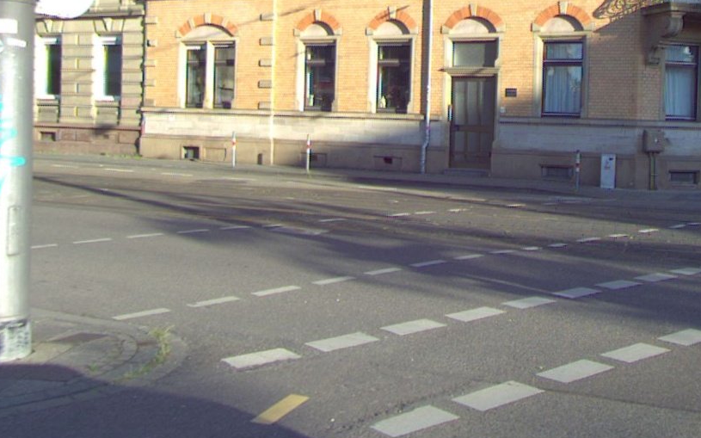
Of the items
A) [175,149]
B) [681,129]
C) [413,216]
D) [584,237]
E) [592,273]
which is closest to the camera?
[592,273]

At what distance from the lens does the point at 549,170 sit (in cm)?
2160

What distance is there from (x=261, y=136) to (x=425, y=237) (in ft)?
47.0

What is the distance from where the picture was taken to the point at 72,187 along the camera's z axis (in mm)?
18051

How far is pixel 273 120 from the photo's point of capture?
2500cm

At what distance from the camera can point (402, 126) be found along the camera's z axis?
23211 mm

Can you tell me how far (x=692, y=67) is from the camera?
2116 cm

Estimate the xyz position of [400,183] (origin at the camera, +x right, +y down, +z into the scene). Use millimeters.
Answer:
(1268, -865, 21715)

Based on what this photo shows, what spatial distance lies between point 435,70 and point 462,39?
1.08 metres

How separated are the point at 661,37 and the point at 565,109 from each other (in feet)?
9.97

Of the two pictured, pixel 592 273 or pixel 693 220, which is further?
pixel 693 220

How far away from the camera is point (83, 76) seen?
28.1 m

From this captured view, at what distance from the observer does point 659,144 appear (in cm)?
2043

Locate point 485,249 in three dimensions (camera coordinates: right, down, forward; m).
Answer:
(1.66, 0.35, 10.51)

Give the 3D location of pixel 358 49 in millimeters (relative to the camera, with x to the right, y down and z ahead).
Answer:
(206, -4568, 23612)

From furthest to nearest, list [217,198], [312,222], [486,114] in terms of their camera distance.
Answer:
[486,114]
[217,198]
[312,222]

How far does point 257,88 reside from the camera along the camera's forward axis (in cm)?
2507

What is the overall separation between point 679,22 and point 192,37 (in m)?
14.2

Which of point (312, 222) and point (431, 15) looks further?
point (431, 15)

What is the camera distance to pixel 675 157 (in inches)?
815

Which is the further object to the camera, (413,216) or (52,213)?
(413,216)

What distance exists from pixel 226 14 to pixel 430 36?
663cm

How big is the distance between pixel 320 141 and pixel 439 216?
35.2 feet
